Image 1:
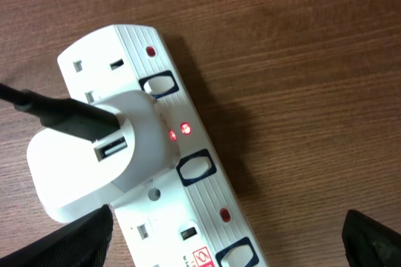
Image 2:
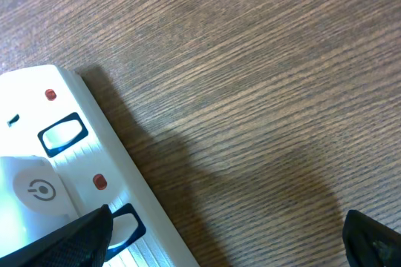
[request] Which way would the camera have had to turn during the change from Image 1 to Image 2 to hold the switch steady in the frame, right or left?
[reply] left
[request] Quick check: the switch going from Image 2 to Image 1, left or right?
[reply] right
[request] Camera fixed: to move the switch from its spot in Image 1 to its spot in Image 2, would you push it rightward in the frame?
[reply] no
